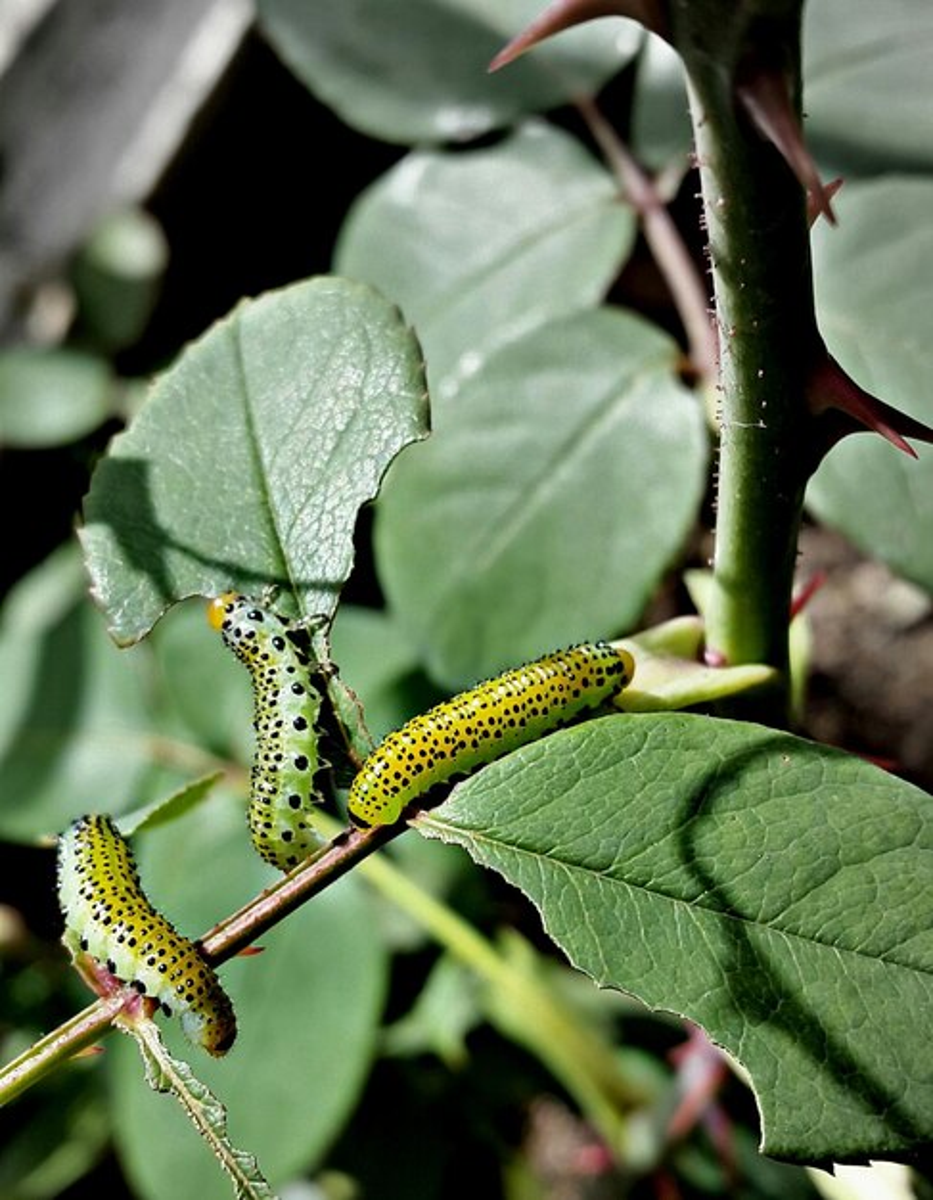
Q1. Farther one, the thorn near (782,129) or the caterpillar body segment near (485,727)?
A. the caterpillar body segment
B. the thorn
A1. A

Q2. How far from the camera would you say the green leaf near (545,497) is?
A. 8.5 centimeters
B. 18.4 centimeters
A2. B

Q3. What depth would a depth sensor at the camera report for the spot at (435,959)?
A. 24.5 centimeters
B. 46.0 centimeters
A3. A

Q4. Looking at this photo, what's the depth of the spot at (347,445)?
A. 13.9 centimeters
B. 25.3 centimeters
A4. A

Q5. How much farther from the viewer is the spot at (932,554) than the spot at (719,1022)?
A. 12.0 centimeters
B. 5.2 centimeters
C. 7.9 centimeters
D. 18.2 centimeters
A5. B

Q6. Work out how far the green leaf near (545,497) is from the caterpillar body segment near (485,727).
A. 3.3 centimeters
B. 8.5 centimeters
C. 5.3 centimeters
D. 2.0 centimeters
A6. C

